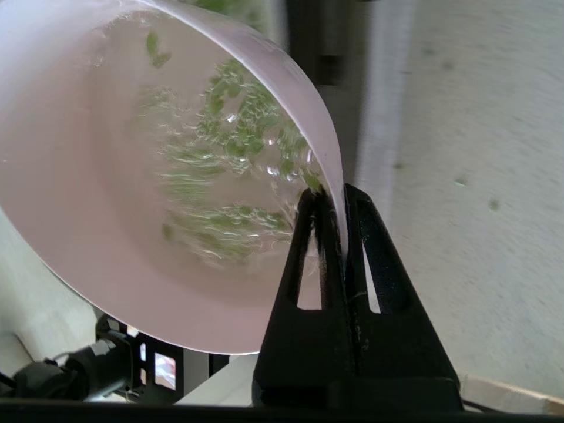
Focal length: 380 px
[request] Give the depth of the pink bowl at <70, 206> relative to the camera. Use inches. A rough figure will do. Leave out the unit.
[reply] 8
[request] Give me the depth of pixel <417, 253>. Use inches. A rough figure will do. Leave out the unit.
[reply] 14
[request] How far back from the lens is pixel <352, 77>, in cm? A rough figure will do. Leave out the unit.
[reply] 31
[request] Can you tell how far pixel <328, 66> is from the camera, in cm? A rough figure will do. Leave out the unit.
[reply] 32
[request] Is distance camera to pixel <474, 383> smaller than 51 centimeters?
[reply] yes
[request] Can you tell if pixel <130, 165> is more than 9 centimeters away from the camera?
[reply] yes
